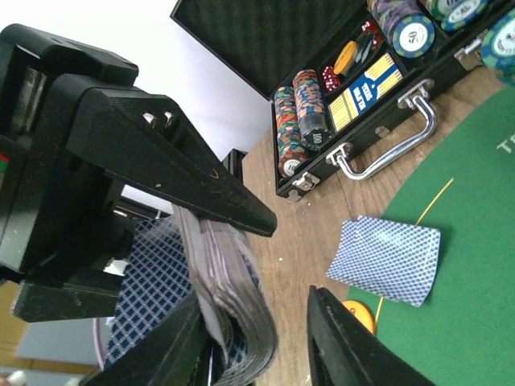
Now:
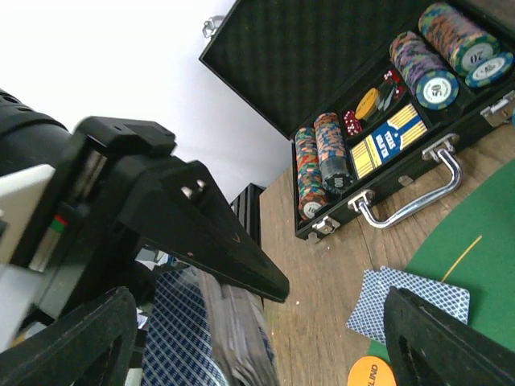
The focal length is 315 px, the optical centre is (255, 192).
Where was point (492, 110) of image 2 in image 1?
[466, 52]
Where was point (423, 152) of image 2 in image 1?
[399, 100]
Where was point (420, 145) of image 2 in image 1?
[395, 93]
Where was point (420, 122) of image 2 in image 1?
[396, 71]
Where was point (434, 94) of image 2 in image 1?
[411, 41]
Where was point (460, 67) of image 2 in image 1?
[437, 11]
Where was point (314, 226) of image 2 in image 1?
[294, 183]
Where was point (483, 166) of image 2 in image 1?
[456, 111]
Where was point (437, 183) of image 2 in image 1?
[412, 132]
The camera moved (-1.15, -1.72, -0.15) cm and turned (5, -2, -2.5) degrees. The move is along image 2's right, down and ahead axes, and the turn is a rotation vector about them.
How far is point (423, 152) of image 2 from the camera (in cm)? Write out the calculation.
Same point in image 1: (399, 100)
Lens distortion: small
Corrected for the turn = (399, 100) rotated by (-5, 2, 2.5) degrees = (413, 134)
Parallax in y = 134 - 152 = -18 px
Pixels from centre = 134 - 192 = -58 px
Depth = (focal length × move down - pixels from centre × move ahead) / parallax = (315 × (-1.72) - (-58) × (-0.15)) / (-18) = (-541.8 - 8.7) / (-18) = -550.5 / (-18) = 30.6 cm
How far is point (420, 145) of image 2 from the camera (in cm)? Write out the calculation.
Same point in image 1: (395, 93)
Lens distortion: small
Corrected for the turn = (395, 93) rotated by (-5, 2, 2.5) degrees = (409, 127)
Parallax in y = 127 - 145 = -18 px
Pixels from centre = 127 - 192 = -65 px
Depth = (focal length × move down - pixels from centre × move ahead) / parallax = (315 × (-1.72) - (-65) × (-0.15)) / (-18) = (-541.8 - 9.75) / (-18) = -551.55 / (-18) = 30.6 cm
